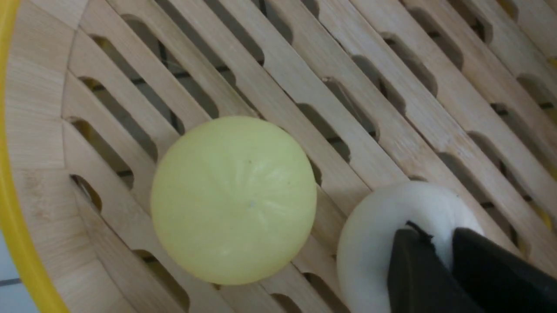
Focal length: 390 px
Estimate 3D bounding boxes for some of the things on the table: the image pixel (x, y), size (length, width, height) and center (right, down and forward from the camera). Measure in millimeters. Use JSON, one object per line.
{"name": "yellow round object", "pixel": [233, 199], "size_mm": [52, 52, 36], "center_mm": [-13, 15, 136]}

